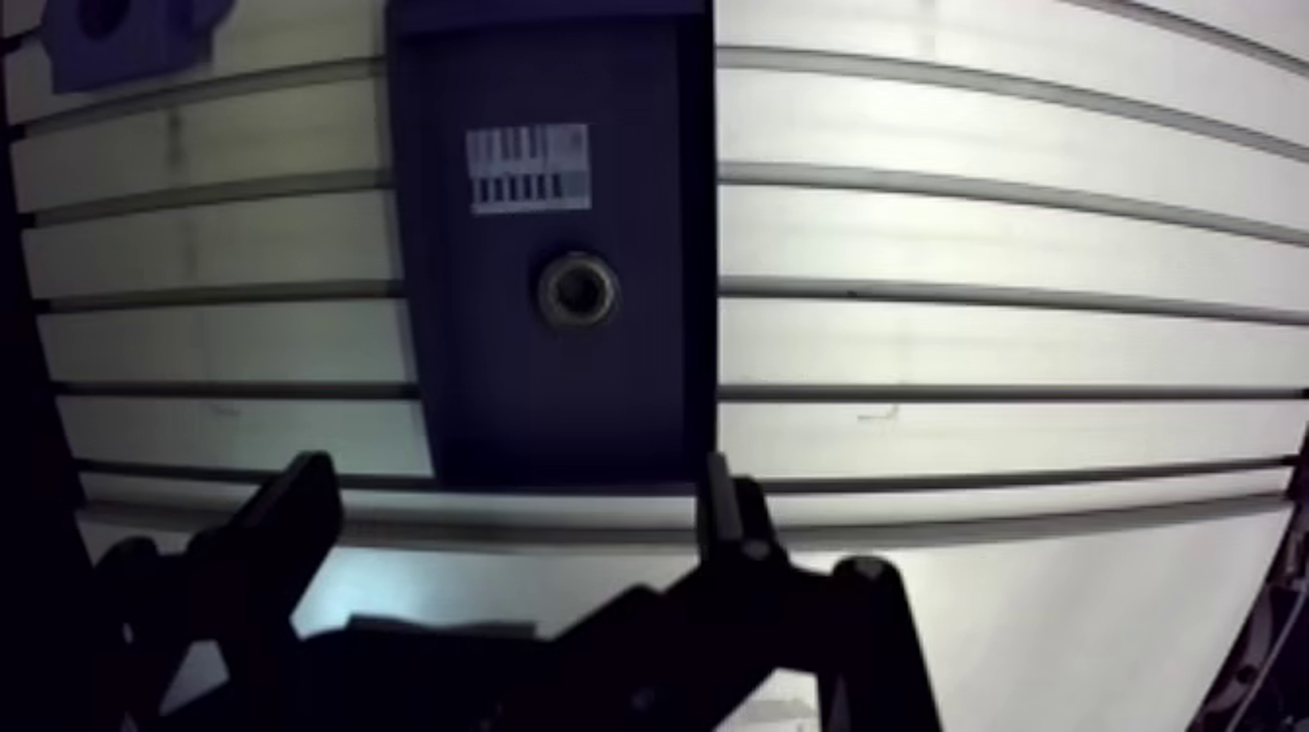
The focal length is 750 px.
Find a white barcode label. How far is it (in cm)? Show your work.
Location: (528, 160)
Endpoints: (467, 173), (590, 165)
Apparent span = sqrt((590 - 467)**2 + (173 - 165)**2) = 123 px
Real span ~ 5.1 cm
Distance from the camera = focal length * real span / apparent span = 750 * 5.1 / 123 = 31.1 cm
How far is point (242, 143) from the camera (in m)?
0.29
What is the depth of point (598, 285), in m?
0.31
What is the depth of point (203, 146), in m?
0.29
